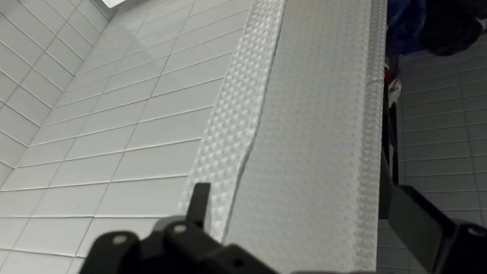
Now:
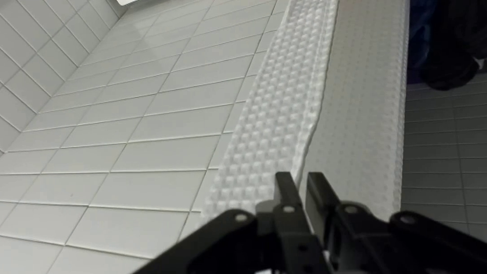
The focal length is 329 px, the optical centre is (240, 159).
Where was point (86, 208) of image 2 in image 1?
[92, 219]
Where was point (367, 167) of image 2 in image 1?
[331, 176]
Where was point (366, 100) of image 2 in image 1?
[330, 106]
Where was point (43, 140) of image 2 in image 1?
[48, 153]
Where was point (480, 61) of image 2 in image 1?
[483, 21]
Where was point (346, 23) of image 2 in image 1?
[313, 23]
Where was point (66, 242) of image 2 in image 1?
[76, 253]
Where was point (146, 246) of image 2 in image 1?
hidden
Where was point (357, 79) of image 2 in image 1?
[323, 83]
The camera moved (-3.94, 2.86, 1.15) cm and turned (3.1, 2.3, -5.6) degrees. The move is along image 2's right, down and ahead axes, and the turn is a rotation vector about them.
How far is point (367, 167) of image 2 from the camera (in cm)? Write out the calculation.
Match in image 1: (331, 176)
Lens distortion: small
Corrected for the turn = (331, 176) rotated by (-3.1, -2.3, 5.6) degrees = (314, 202)
Disparity in x = 314 - 367 = -53 px
Pixels from centre = 314 - 240 = 74 px
Depth = (focal length * move right - pixels from centre * move ahead) / disparity = (329 * (-3.94) - 74 * 1.15) / (-53) = (-1296.26 - 85.1) / (-53) = -1381.36 / (-53) = 26.1 cm
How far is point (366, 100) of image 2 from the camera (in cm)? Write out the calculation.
Match in image 1: (330, 106)
Lens distortion: small
Corrected for the turn = (330, 106) rotated by (-3.1, -2.3, 5.6) degrees = (319, 133)
Disparity in x = 319 - 366 = -47 px
Pixels from centre = 319 - 240 = 79 px
Depth = (focal length * move right - pixels from centre * move ahead) / disparity = (329 * (-3.94) - 79 * 1.15) / (-47) = (-1296.26 - 90.85) / (-47) = -1387.11 / (-47) = 29.5 cm
